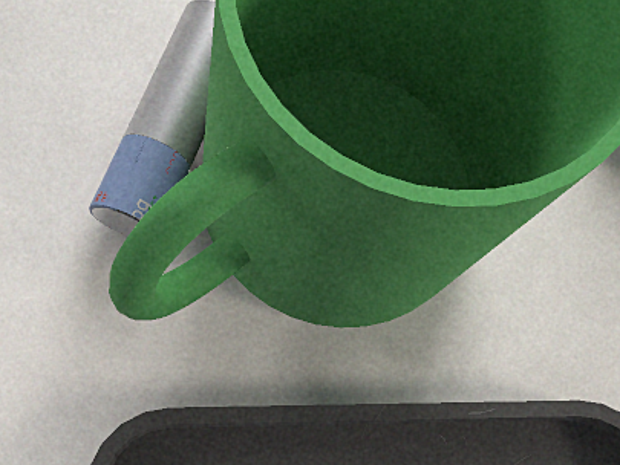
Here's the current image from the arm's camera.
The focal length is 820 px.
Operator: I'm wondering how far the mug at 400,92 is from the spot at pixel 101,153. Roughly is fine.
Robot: Around 93 mm, point to point.
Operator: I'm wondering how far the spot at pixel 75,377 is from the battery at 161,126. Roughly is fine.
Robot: Around 73 mm, point to point.
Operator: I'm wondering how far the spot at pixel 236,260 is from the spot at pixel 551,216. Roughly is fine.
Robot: Around 106 mm, point to point.
